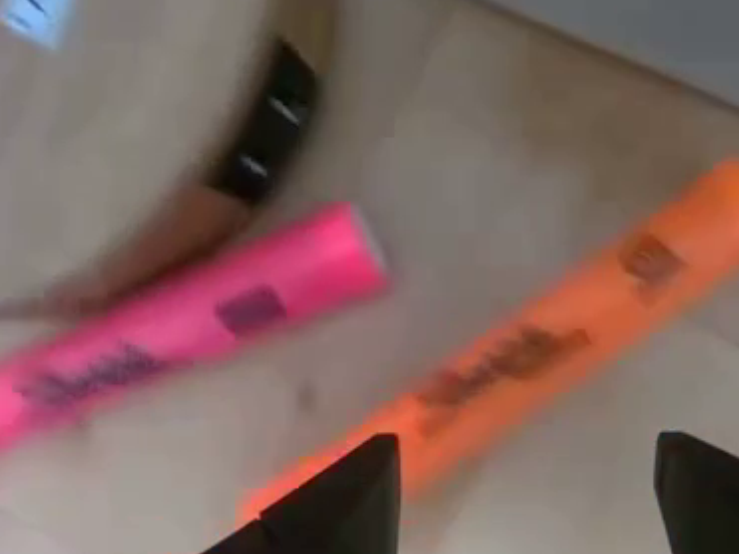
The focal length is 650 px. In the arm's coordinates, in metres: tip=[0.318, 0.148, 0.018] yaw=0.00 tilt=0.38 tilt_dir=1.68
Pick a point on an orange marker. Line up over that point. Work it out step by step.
Orange marker: pixel (518, 357)
Going straight down, the gripper lands at: (518, 439)
Offset right in the picture ≈ 0.000 m
Offset up in the picture ≈ 0.017 m
Picture right, in the arm's axes = (cos(yaw), sin(yaw)) = (cos(0.00), sin(0.00)) = (1.000, 0.000)
Picture up, in the arm's axes = (-sin(yaw), cos(yaw)) = (0.000, 1.000)
Move = offset right × picture right + offset up × picture up = 0.000 × (1.000, 0.000) + 0.017 × (0.000, 1.000) = (0.000, 0.017) m
New position = tip + move = (0.318, 0.148) + (0.000, 0.017) = (0.318, 0.165) m
Distance to move = √(0.000² + 0.017²) = 0.017 m
Lined up to begin with (within 0.02 m)? 0.017 < 0.02, so yes
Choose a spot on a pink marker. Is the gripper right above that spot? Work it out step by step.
Pink marker: pixel (108, 377)
Going straight down, the gripper lands at: (518, 439)
Offset right in the picture ≈ -0.083 m
Offset up in the picture ≈ 0.013 m
Picture right, in the arm's axes = (cos(yaw), sin(yaw)) = (cos(0.00), sin(0.00)) = (1.000, 0.000)
Picture up, in the arm's axes = (-sin(yaw), cos(yaw)) = (0.000, 1.000)
Move = offset right × picture right + offset up × picture up = -0.083 × (1.000, 0.000) + 0.013 × (0.000, 1.000) = (-0.083, 0.013) m
New position = tip + move = (0.318, 0.148) + (-0.083, 0.013) = (0.235, 0.161) m
Distance to move = √((-0.083)² + 0.013²) = 0.084 m
Lined up (within 0.02 m)? 0.084 ≥ 0.02, so no
